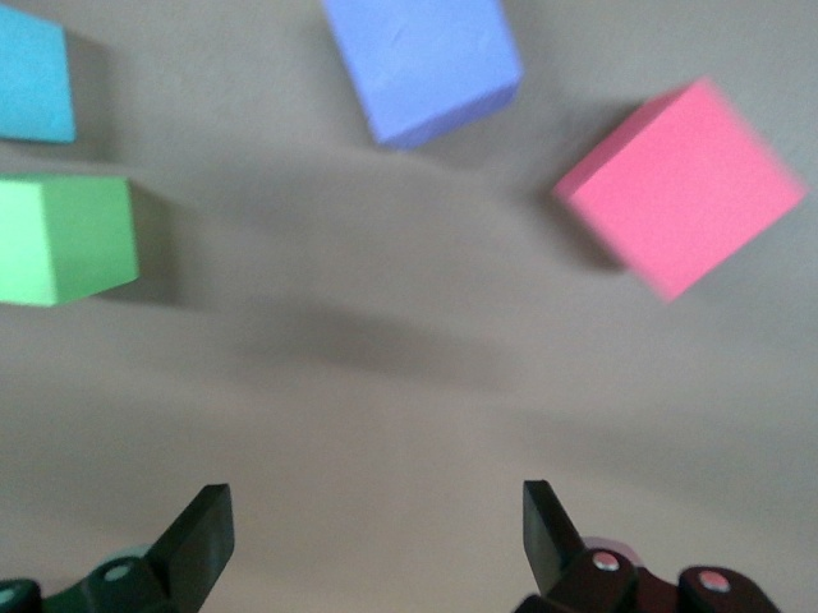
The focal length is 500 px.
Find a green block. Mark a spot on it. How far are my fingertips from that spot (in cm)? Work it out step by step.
Where the fingertips would meet: at (379, 488), depth ≈ 16.4 cm
Green block: at (67, 226), depth ≈ 24.4 cm
Forward = object depth - fingertip depth = 24.4 - 16.4 = 8.0 cm
Right of the fingertips ≈ -16.1 cm
Down from the fingertips ≈ -10.1 cm
Total distance = √(forward² + right² + down²) = √(8.0² + (-16.1)² + (-10.1)²) = 20.6 cm
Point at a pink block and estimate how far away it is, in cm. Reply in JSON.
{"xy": [683, 184], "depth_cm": 18.1}
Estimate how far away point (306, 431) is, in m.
0.306
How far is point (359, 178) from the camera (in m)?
0.260
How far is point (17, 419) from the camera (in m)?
0.333
